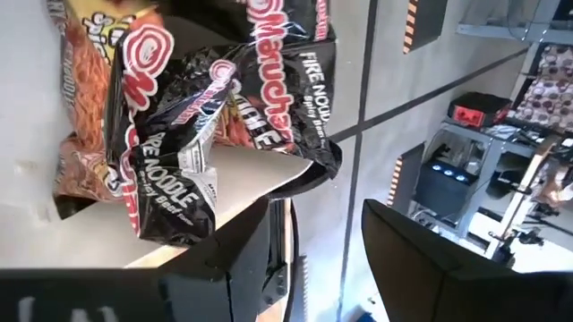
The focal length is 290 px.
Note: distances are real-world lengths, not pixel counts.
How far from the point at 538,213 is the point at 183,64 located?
11.685 feet

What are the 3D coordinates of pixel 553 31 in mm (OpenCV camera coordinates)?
(1792, -899, 1974)

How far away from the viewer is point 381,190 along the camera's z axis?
247.7cm

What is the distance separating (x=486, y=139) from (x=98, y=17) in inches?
123.11

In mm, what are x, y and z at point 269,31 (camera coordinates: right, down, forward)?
(-11, -68, 150)

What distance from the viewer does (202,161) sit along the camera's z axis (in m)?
0.154

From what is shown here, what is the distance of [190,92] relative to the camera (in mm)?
120

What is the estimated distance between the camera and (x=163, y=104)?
0.121m

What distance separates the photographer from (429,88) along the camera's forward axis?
236.0cm

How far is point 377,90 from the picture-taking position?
73.19 inches

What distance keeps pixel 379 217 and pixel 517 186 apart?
314.3 cm

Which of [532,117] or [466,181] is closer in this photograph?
[466,181]

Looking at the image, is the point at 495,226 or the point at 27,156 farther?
the point at 495,226

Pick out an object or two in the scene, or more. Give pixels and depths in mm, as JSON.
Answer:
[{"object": "crumpled black packet", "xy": [216, 117], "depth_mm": 146}]

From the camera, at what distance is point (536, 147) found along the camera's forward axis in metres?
2.407

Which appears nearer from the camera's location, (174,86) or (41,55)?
(174,86)

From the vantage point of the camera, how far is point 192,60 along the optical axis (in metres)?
0.115

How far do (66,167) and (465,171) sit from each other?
10.303 feet
